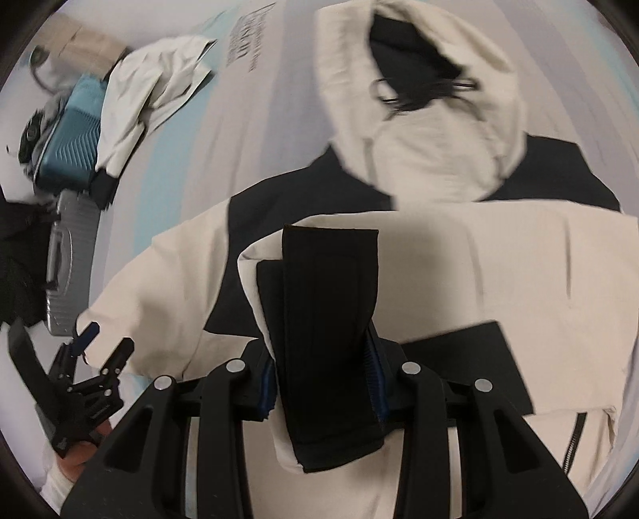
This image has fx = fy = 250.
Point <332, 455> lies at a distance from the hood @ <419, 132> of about 24.1 cm.
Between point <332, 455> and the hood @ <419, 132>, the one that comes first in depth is point <332, 455>.
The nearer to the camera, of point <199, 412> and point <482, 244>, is point <199, 412>.
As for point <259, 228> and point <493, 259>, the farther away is point <259, 228>.
